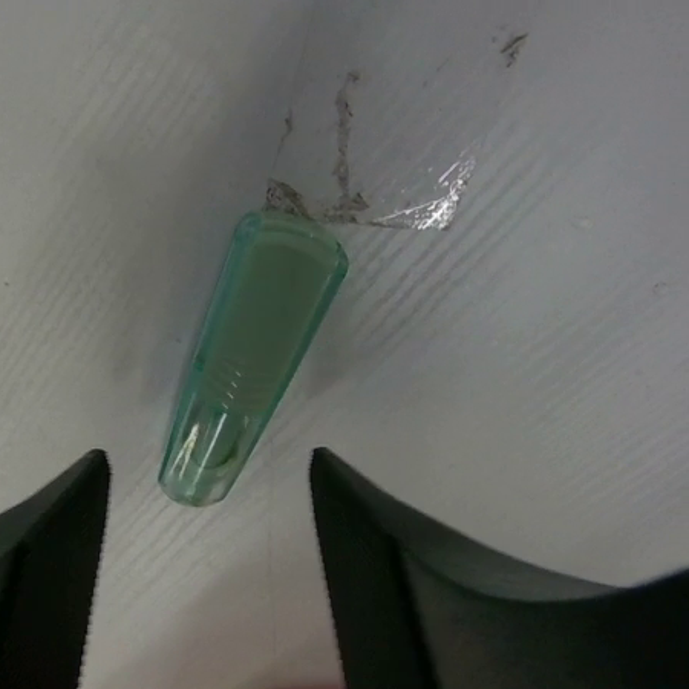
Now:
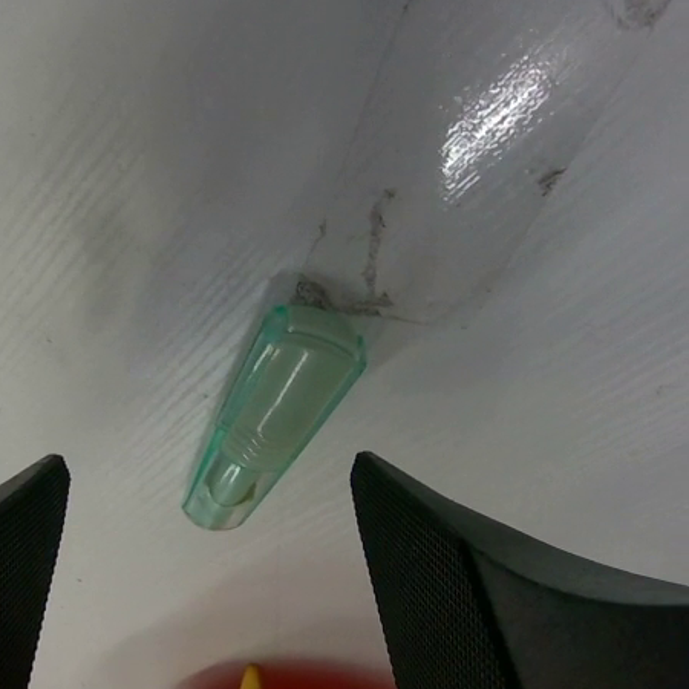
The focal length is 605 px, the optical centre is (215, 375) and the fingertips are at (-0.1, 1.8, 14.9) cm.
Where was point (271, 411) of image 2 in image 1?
[250, 334]
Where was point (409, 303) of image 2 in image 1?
[385, 205]
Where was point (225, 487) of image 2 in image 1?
[208, 446]
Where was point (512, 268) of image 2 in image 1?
[486, 154]
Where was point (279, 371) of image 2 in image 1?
[254, 283]
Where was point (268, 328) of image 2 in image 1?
[240, 233]
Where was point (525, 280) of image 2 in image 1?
[502, 168]
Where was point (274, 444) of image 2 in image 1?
[256, 377]
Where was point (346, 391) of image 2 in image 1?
[327, 305]
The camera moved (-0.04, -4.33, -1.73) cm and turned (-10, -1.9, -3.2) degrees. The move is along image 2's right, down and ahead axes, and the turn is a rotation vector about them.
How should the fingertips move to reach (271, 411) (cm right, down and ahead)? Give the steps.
Same point in image 1: (250, 334)
Lens distortion: small
With the camera's turn undone = (250, 334) rotated by (10, 1.9, 3.2) degrees = (277, 228)
Disparity in y = 228 - 411 = -183 px
Pixels from centre = 228 - 375 = -147 px
Depth = (focal length * move down - pixels from centre * move ahead) / disparity = (605 * (-4.33) - (-147) * (-1.73)) / (-183) = (-2619.65 - 254.31) / (-183) = -2873.96 / (-183) = 15.7 cm
Right of the camera = (x - centre x) * depth / focal length = (271 - 215) * 15.7 / 605 = 1.5 cm
Down from the camera = (y - centre y) * depth / focal length = (411 - 375) * 15.7 / 605 = 0.9 cm
Offset = (right, down, depth) - fingertips = (1.5, 0.9, 15.7) - (-0.1, 1.8, 14.9) = (1.6, -0.9, 0.8) cm
Would closing now pinch that exact spot? maybe
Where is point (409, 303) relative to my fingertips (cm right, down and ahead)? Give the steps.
Same point in image 1: (385, 205)
Lens distortion: small
With the camera's turn undone = (385, 205) rotated by (10, 1.9, 3.2) degrees = (432, 93)
Disparity in y = 93 - 303 = -210 px
Pixels from centre = 93 - 375 = -282 px
Depth = (focal length * move down - pixels from centre * move ahead) / disparity = (605 * (-4.33) - (-282) * (-1.73)) / (-210) = (-2619.65 - 487.86) / (-210) = -3107.51 / (-210) = 14.8 cm
Right of the camera = (x - centre x) * depth / focal length = (409 - 215) * 14.8 / 605 = 4.7 cm
Down from the camera = (y - centre y) * depth / focal length = (303 - 375) * 14.8 / 605 = -1.8 cm
Offset = (right, down, depth) - fingertips = (4.7, -1.8, 14.8) - (-0.1, 1.8, 14.9) = (4.8, -3.6, -0.1) cm
Would closing now pinch that exact spot? no
